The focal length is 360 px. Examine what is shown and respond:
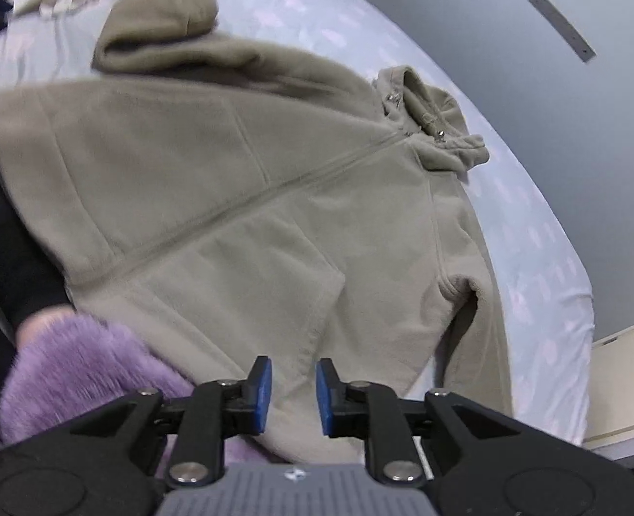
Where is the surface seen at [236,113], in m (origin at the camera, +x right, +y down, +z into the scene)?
(-0.093, -0.171, 0.394)

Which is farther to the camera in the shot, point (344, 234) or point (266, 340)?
point (344, 234)

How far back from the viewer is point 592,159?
4.587 feet

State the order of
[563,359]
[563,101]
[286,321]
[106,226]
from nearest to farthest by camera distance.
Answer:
[106,226], [286,321], [563,359], [563,101]

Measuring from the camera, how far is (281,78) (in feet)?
1.48

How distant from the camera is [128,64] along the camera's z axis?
352 millimetres

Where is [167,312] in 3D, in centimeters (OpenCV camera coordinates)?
(-11.6, 4.2, 26.2)

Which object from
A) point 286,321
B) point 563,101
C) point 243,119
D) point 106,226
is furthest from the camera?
point 563,101

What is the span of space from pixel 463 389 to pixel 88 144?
0.49m

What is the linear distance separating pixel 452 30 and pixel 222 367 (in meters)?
2.00

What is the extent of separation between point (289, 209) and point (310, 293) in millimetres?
102

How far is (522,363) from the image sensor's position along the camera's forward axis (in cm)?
54.4

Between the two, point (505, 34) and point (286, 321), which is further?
point (505, 34)

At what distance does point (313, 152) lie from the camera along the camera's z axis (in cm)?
44.9

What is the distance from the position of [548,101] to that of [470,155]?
1319 mm

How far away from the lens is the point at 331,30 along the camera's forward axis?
744mm

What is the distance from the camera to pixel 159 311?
259mm

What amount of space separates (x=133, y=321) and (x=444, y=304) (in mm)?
354

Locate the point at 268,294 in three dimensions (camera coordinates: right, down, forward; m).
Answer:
(-0.045, 0.033, 0.328)

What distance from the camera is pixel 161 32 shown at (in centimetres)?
38.9

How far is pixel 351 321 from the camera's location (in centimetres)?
37.0

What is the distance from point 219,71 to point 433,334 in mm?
421

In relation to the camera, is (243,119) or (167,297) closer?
(167,297)
